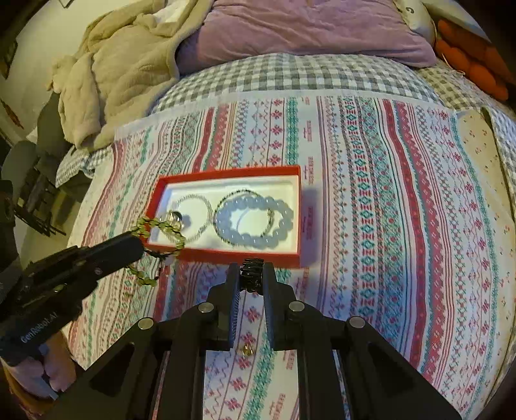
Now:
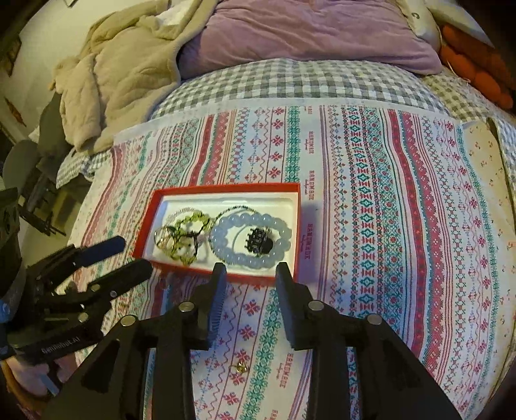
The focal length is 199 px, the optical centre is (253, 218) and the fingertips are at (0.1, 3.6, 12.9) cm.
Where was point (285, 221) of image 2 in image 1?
[287, 203]
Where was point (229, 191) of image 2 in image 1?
[232, 177]
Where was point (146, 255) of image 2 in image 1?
[151, 242]
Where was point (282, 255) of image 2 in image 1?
[286, 235]
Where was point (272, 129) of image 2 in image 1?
[272, 119]
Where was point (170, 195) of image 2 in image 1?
[174, 182]
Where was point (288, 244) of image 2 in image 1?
[291, 225]
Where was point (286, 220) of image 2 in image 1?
[288, 202]
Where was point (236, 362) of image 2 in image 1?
[242, 345]
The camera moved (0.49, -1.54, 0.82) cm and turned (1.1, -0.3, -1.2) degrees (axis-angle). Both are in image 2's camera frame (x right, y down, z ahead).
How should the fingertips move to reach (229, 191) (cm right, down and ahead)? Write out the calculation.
In image 1: (232, 177)
Lens distortion: too large to triangulate
Depth by eye ≈ 22.9 cm
Right of the camera = (x − centre x) × depth / focal length = (229 − 253) × 22.9 / 199 = -2.8 cm
Down from the camera = (y − centre y) × depth / focal length = (191 − 218) × 22.9 / 199 = -3.1 cm
Offset = (right, down, depth) − fingertips = (-2.8, -3.1, 22.9) − (0.1, 3.6, 12.9) = (-2.9, -6.7, 10.0) cm
Would closing now pinch that exact spot? no
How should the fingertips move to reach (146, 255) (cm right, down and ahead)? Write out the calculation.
In image 1: (151, 242)
Lens distortion: too large to triangulate
Depth by eye ≈ 22.0 cm
Right of the camera ≈ -13.3 cm
Down from the camera ≈ 4.5 cm
Offset = (right, down, depth) − fingertips = (-13.3, 4.5, 22.0) − (0.1, 3.6, 12.9) = (-13.4, 0.9, 9.1) cm
Would closing now pinch that exact spot? no
